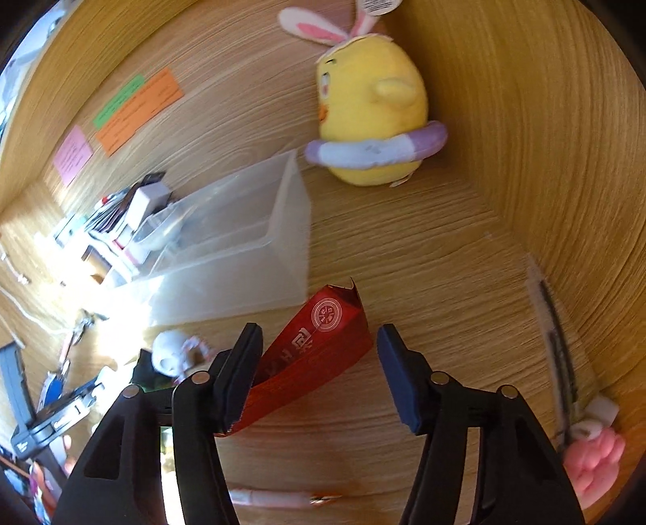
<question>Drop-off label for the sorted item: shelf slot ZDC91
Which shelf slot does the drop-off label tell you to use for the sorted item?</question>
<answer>The label says to use shelf slot ZDC91.</answer>
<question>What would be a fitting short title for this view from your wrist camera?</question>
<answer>Gripper over a cluttered wooden desk</answer>
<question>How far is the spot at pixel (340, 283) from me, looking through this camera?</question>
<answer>0.203 m</answer>
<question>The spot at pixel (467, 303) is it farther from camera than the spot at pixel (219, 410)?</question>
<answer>yes</answer>
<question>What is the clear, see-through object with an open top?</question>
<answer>It is an empty-looking plastic bin.</answer>
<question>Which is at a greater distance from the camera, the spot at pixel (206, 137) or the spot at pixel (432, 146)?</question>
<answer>the spot at pixel (206, 137)</answer>
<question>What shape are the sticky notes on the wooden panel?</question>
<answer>Rectangular</answer>
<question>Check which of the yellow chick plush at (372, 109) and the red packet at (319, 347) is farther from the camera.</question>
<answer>the yellow chick plush</answer>
